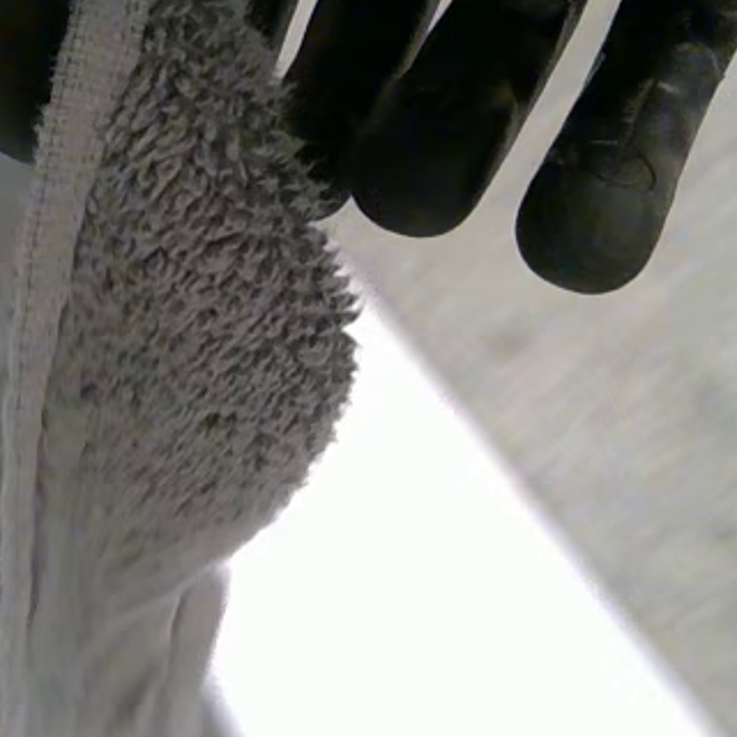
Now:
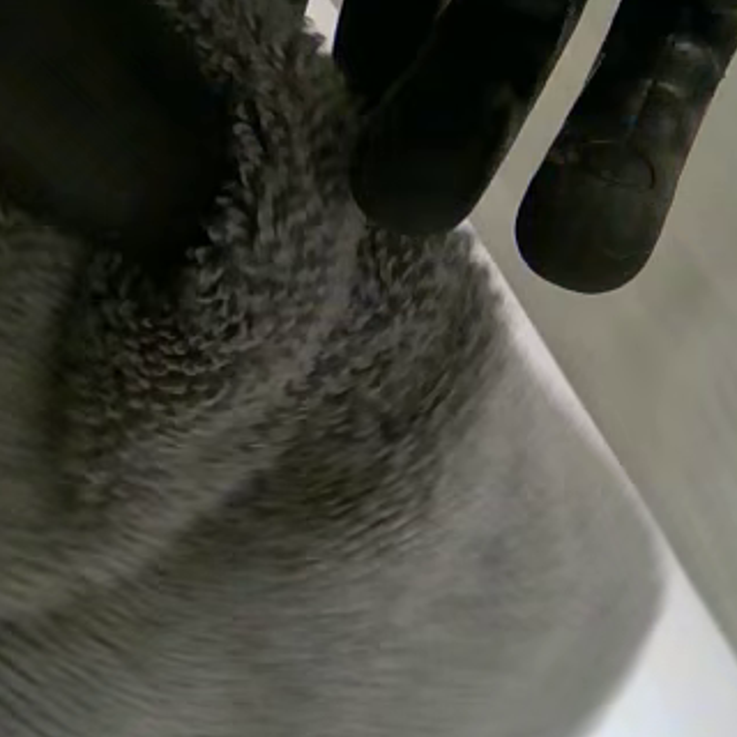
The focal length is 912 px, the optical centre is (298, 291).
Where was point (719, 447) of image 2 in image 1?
[448, 279]
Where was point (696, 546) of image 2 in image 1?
[442, 364]
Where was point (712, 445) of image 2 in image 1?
[442, 278]
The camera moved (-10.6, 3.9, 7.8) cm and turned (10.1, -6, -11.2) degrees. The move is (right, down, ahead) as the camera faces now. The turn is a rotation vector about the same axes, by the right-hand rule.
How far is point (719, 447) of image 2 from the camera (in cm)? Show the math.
Match in image 1: (448, 279)
Lens distortion: small
With the camera's turn undone = (448, 279) rotated by (-10.1, 6, 11.2) degrees = (534, 482)
Disparity in x = 534 - 719 = -185 px
Pixels from centre = 534 - 298 = 236 px
Depth = (focal length · move right - pixels from centre · move ahead) / disparity = (912 · (-10.6) - 236 · 7.8) / (-185) = (-9667.2 - 1840.8) / (-185) = -11508 / (-185) = 62.2 cm
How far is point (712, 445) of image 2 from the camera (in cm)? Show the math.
Match in image 1: (442, 278)
Lens distortion: small
With the camera's turn undone = (442, 278) rotated by (-10.1, 6, 11.2) degrees = (528, 480)
Disparity in x = 528 - 712 = -184 px
Pixels from centre = 528 - 298 = 230 px
Depth = (focal length · move right - pixels from centre · move ahead) / disparity = (912 · (-10.6) - 230 · 7.8) / (-184) = (-9667.2 - 1794) / (-184) = -11461.2 / (-184) = 62.3 cm
